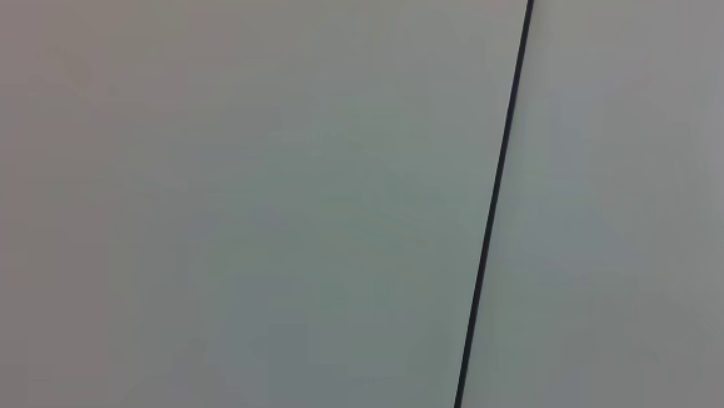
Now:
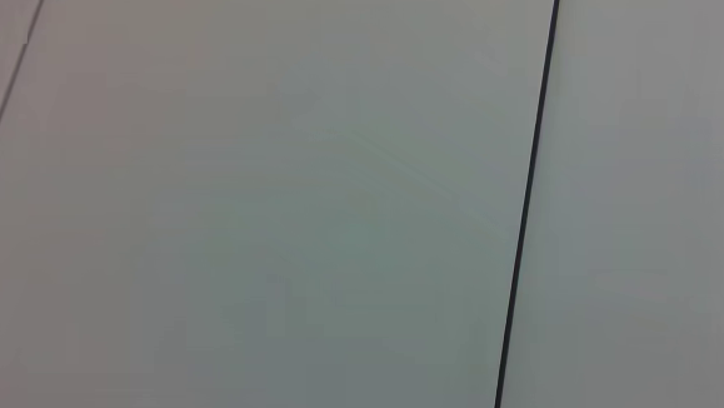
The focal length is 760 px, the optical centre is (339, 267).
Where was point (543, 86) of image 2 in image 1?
[527, 20]
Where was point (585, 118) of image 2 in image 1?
[573, 56]
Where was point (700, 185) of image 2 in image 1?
[698, 134]
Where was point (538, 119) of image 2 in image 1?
[520, 56]
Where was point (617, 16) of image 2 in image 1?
out of view
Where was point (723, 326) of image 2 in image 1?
[718, 291]
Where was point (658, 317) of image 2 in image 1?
[646, 279]
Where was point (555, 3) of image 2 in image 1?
out of view
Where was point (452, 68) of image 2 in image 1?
out of view
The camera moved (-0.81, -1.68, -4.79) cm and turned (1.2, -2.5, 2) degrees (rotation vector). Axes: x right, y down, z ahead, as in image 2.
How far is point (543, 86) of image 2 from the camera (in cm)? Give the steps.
In image 1: (527, 20)
Lens distortion: small
Without the rotation = (527, 20) rotated by (-1.2, 2.5, -2) degrees = (553, 28)
Shift in y = 28 - 86 = -58 px
Pixels from centre = 28 - 267 = -239 px
Depth = (focal length * move down - pixels from centre * move ahead) / shift = (760 * (-1.68) - (-239) * (-4.79)) / (-58) = (-1276.8 - 1144.81) / (-58) = -2421.61 / (-58) = 41.8 cm
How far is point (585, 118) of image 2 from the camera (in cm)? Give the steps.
In image 1: (573, 56)
Lens distortion: small
Without the rotation = (573, 56) rotated by (-1.2, 2.5, -2) degrees = (601, 61)
Shift in y = 61 - 118 = -57 px
Pixels from centre = 61 - 267 = -206 px
Depth = (focal length * move down - pixels from centre * move ahead) / shift = (760 * (-1.68) - (-206) * (-4.79)) / (-57) = (-1276.8 - 986.74) / (-57) = -2263.54 / (-57) = 39.7 cm
